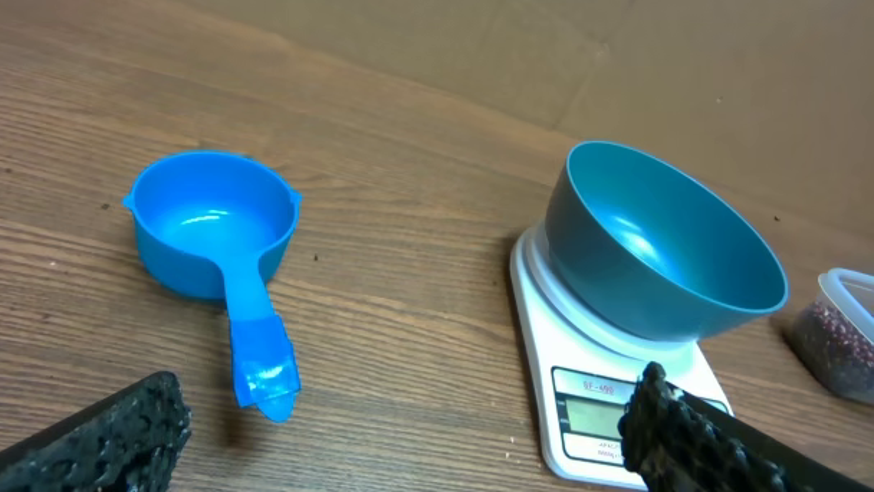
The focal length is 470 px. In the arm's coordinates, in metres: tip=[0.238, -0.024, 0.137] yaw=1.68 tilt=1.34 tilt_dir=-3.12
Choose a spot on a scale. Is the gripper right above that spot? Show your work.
Scale: pixel (588, 357)
Spot straight below the gripper: below the image
Gap right in the image ≈ 0.170 m
Gap up in the image ≈ 0.132 m
Image right, in the arm's axes = (cos(yaw), sin(yaw)) = (cos(1.68), sin(1.68)) = (-0.109, 0.994)
Image up, in the arm's axes = (-sin(yaw), cos(yaw)) = (-0.994, -0.109)
Move = gap right × image right + gap up × image up = 0.170 × (-0.109, 0.994) + 0.132 × (-0.994, -0.109) = (-0.150, 0.155) m
Target = tip + move = (0.238, -0.024) + (-0.150, 0.155) = (0.088, 0.131) m
Distance to move = √((-0.150)² + 0.155²) = 0.216 m
Lined up (within 0.02 m)? 0.216 ≥ 0.02, so no
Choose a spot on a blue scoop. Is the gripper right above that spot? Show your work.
Blue scoop: pixel (210, 203)
Spot straight below the gripper: below the image
Gap right in the image ≈ -0.090 m
Gap up in the image ≈ 0.190 m
Image right, in the arm's axes = (cos(yaw), sin(yaw)) = (cos(1.68), sin(1.68)) = (-0.109, 0.994)
Image up, in the arm's axes = (-sin(yaw), cos(yaw)) = (-0.994, -0.109)
Move = gap right × image right + gap up × image up = -0.090 × (-0.109, 0.994) + 0.190 × (-0.994, -0.109) = (-0.179, -0.110) m
Target = tip + move = (0.238, -0.024) + (-0.179, -0.110) = (0.059, -0.134) m
Distance to move = √((-0.179)² + (-0.110)²) = 0.210 m
Lined up (within 0.02 m)? 0.210 ≥ 0.02, so no
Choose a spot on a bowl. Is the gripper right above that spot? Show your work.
Bowl: pixel (661, 256)
Spot straight below the gripper: below the image
Gap right in the image ≈ 0.260 m
Gap up in the image ≈ 0.238 m
Image right, in the arm's axes = (cos(yaw), sin(yaw)) = (cos(1.68), sin(1.68)) = (-0.109, 0.994)
Image up, in the arm's axes = (-sin(yaw), cos(yaw)) = (-0.994, -0.109)
Move = gap right × image right + gap up × image up = 0.260 × (-0.109, 0.994) + 0.238 × (-0.994, -0.109) = (-0.265, 0.232) m
Target = tip + move = (0.238, -0.024) + (-0.265, 0.232) = (-0.027, 0.208) m
Distance to move = √((-0.265)² + 0.232²) = 0.352 m
Lined up (within 0.02 m)? 0.352 ≥ 0.02, so no
